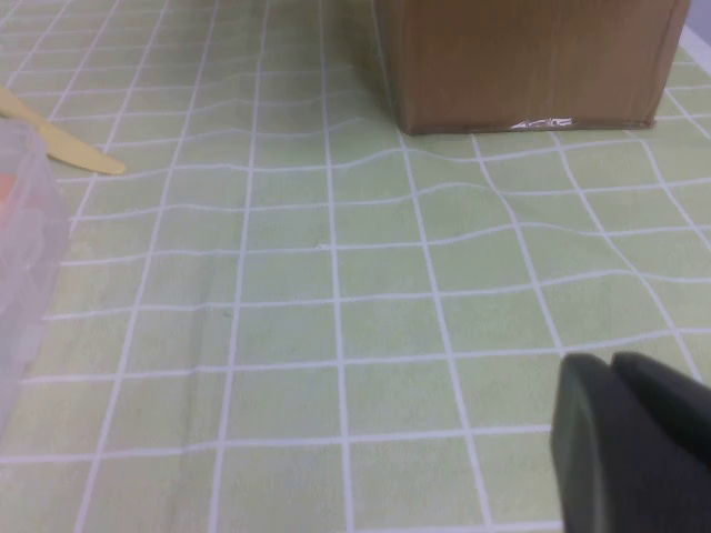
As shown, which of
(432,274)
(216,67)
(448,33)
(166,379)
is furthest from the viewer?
(216,67)

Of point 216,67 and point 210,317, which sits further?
point 216,67

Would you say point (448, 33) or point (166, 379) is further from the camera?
point (448, 33)

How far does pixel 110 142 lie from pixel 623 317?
0.343 m

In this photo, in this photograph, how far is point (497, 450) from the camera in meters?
0.257

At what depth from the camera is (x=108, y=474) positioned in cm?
26.3

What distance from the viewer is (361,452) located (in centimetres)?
26.1

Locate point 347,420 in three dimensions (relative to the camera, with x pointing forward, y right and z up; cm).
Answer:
(27.4, 0.0, -6.0)

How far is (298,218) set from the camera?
0.381 metres

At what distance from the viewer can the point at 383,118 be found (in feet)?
1.504

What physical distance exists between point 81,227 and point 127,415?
148 mm

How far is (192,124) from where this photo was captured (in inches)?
18.48

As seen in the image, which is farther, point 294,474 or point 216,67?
point 216,67

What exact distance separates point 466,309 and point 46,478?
0.629ft

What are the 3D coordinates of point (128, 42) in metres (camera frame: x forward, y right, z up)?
(0.591, -0.190, 0.203)

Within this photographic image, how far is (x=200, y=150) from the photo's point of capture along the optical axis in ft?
1.457

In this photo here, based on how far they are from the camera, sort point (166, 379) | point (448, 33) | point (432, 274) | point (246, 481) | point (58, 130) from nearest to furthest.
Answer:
point (246, 481), point (166, 379), point (432, 274), point (448, 33), point (58, 130)

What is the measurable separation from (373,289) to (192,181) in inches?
5.97

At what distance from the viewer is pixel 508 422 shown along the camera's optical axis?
26.6cm

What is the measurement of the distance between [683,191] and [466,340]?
17.2 centimetres

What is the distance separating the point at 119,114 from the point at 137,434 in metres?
0.293

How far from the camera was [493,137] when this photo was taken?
1.419 feet

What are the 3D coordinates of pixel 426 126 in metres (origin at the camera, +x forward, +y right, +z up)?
(0.434, 0.051, 0.096)
